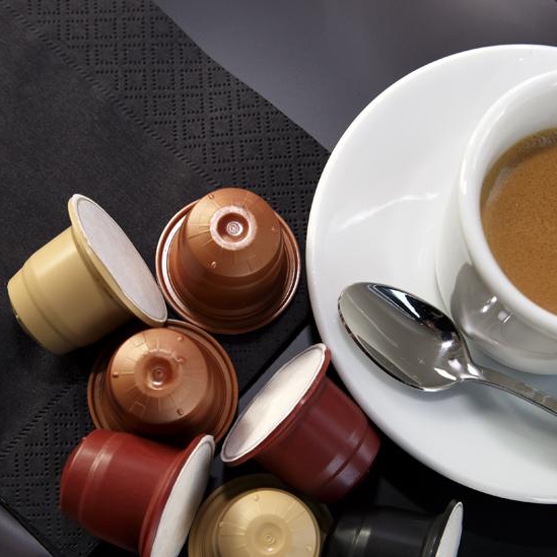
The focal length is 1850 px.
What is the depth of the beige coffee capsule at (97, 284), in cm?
43.9
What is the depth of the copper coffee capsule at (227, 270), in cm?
44.3
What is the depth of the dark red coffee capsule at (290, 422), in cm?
43.6
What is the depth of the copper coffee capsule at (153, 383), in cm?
43.4
